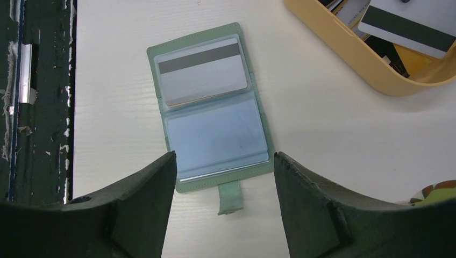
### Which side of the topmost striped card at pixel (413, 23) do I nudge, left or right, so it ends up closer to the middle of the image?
Right.

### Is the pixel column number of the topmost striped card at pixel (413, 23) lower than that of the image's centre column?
No.

